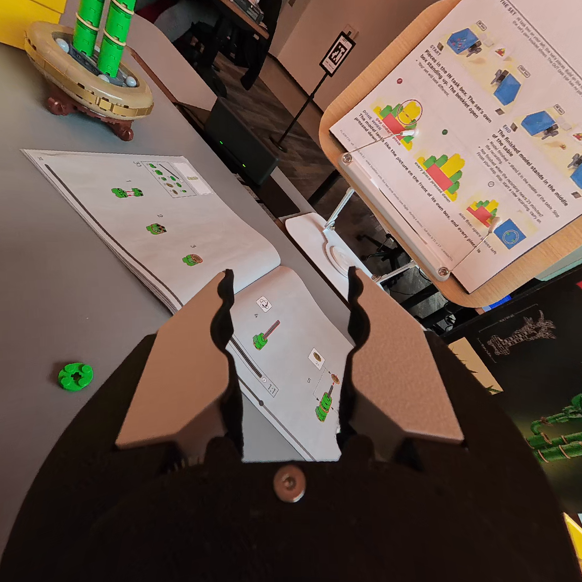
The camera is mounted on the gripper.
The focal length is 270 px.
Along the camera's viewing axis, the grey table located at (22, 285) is 17.2cm out.
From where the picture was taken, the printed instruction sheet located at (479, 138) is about 33.1cm away.
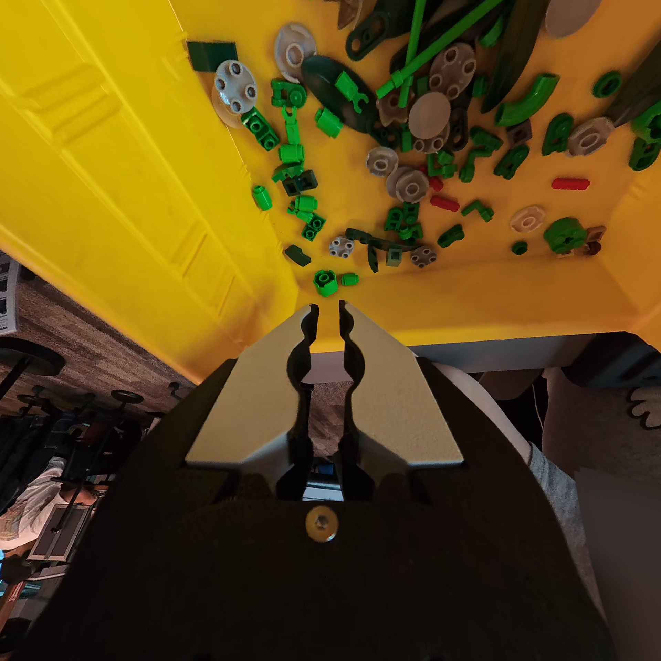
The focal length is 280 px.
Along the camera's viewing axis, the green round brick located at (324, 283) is 18.8cm out.
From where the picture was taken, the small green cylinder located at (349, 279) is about 18.8cm away.
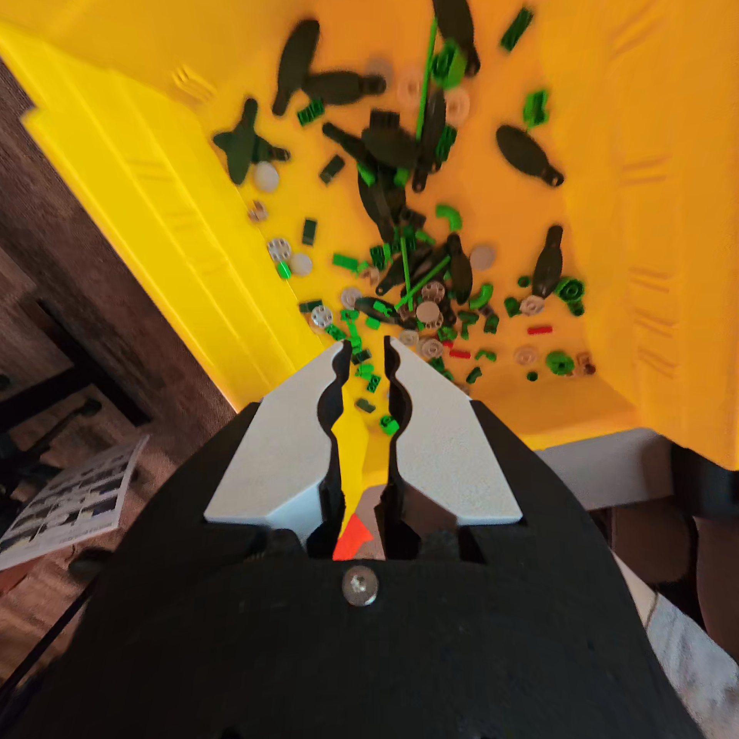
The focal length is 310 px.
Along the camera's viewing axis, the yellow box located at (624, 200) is 14.2cm out.
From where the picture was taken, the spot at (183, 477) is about 7.3cm away.
